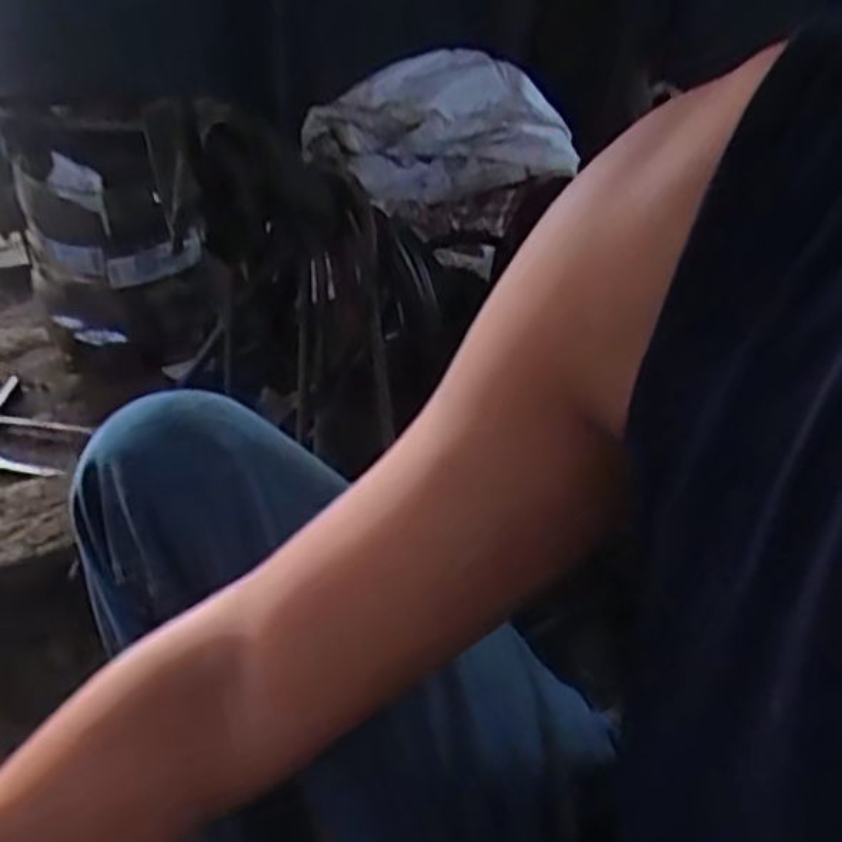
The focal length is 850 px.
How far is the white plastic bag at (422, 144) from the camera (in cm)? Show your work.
Endpoints: (371, 201), (524, 72)
Physical span ≈ 27.7 cm
Span in pixels = √((524 − 371)² + (201 − 72)²) = 200 px
Depth = focal length × physical span ÷ span in pixels = 850 × 27.7 ÷ 200 = 117.7 cm
